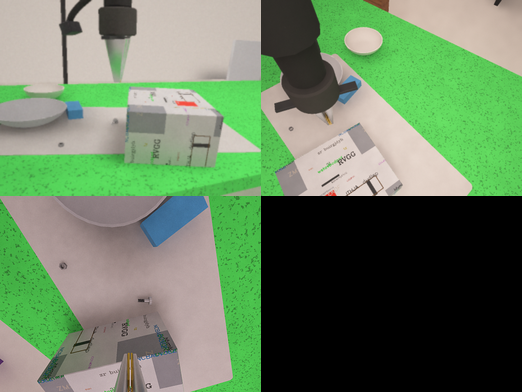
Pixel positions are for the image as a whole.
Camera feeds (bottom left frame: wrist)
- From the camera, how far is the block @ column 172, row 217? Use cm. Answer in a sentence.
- The estimated depth of the block @ column 172, row 217 from the camera is 15.5 centimeters.
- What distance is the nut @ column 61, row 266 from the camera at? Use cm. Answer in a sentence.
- The distance between the lens and the nut @ column 61, row 266 is 19.1 centimeters.
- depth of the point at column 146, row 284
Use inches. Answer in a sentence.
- The point at column 146, row 284 appears at a camera distance of 8.2 inches.
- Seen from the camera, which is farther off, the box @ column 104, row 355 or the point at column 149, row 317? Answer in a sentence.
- Of the box @ column 104, row 355 and the point at column 149, row 317, the camera is farther from the point at column 149, row 317.
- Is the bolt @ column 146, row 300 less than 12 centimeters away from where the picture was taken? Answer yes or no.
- No.
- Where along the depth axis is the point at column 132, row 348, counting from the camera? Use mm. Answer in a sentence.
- The point at column 132, row 348 appears at a camera distance of 159 millimeters.
